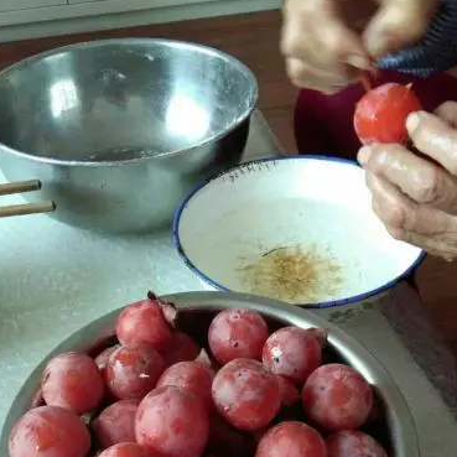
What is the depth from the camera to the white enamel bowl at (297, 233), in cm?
83.7
